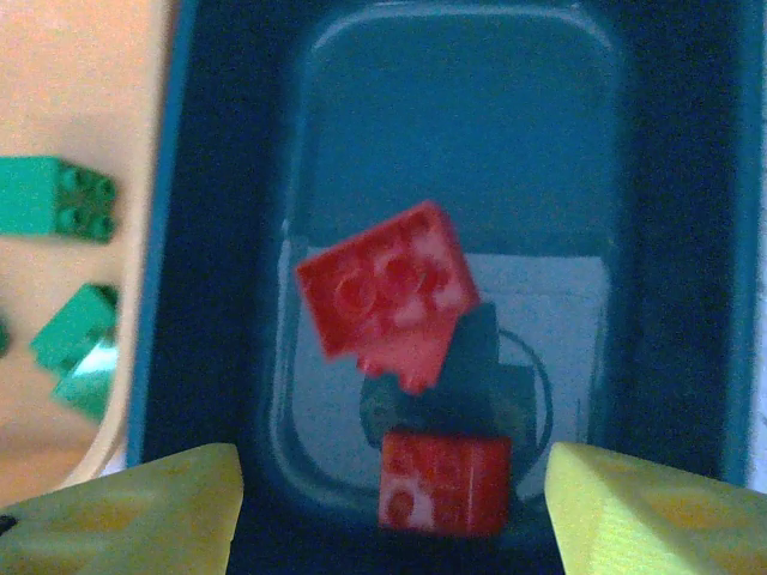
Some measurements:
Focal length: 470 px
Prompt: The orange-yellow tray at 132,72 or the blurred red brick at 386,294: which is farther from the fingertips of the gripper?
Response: the orange-yellow tray

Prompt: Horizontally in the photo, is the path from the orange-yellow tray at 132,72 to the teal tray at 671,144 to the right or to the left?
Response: right

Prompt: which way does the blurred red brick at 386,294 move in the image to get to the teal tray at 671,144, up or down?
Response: up

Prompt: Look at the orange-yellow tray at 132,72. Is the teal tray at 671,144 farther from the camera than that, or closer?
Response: closer

